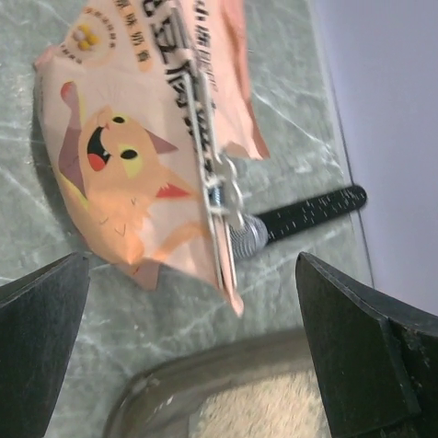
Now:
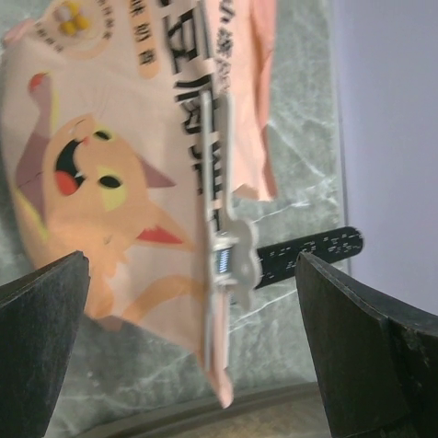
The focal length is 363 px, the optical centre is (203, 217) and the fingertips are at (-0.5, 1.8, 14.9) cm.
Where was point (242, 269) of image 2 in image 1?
[230, 198]
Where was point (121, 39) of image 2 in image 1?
[123, 46]
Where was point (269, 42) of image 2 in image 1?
[240, 30]
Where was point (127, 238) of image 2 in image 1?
[148, 197]
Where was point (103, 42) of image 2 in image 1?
[110, 51]
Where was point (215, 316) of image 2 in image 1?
[219, 241]
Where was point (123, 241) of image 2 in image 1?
[145, 200]
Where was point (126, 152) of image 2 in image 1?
[137, 129]
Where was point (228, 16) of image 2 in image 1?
[203, 15]
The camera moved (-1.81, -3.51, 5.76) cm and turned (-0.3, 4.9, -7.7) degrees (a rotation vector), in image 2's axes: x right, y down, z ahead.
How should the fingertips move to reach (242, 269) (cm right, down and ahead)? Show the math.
In image 1: (230, 198)
Lens distortion: small
Without the rotation = (230, 198) rotated by (0.3, -4.9, 7.7) degrees = (201, 198)
Disparity in y = 198 - 269 = -71 px
Pixels from centre = 198 - 217 = -19 px
Depth = (focal length · move down - pixels from centre · move ahead) / disparity = (363 · (-3.51) - (-19) · 5.76) / (-71) = (-1274.13 - (-109.44)) / (-71) = -1164.69 / (-71) = 16.4 cm
Right of the camera = (x - centre x) · depth / focal length = (242 - 203) · 16.4 / 363 = 1.8 cm
Down from the camera = (y - centre y) · depth / focal length = (269 - 217) · 16.4 / 363 = 2.3 cm
From the fingertips = (right, down, depth) - fingertips = (1.8, 2.3, 16.4) - (-0.5, 1.8, 14.9) = (2.3, 0.5, 1.5) cm
Would the fingertips close on that exact spot? maybe
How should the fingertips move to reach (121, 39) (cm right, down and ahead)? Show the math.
In image 1: (123, 46)
Lens distortion: small
Without the rotation = (123, 46) rotated by (0.3, -4.9, 7.7) degrees = (114, 29)
Disparity in y = 29 - 39 = -10 px
Pixels from centre = 29 - 217 = -188 px
Depth = (focal length · move down - pixels from centre · move ahead) / disparity = (363 · (-3.51) - (-188) · 5.76) / (-10) = (-1274.13 - (-1082.88)) / (-10) = -191.25 / (-10) = 19.1 cm
Right of the camera ≈ -4.3 cm
Down from the camera ≈ -9.6 cm
From the fingertips = (right, down, depth) - fingertips = (-4.3, -9.6, 19.1) - (-0.5, 1.8, 14.9) = (-3.8, -11.4, 4.2) cm
Would the fingertips close on that exact spot? no
